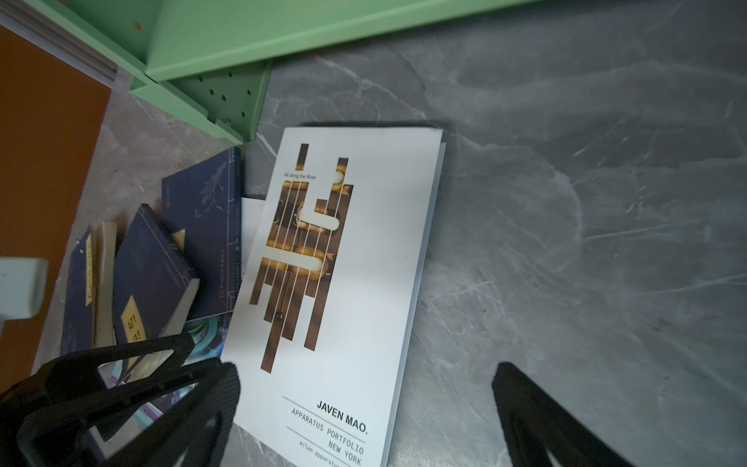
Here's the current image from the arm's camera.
Operator: If one arm comes in from the left edge of the photo and another from the right, which arm is nearer to the navy book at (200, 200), left or right?
A: left
B: right
Robot: A
Operator: Should someone behind the camera, looking the same way, grab the navy book with their right or left hand if they want to reach across their body?
A: left
B: right
Robot: B
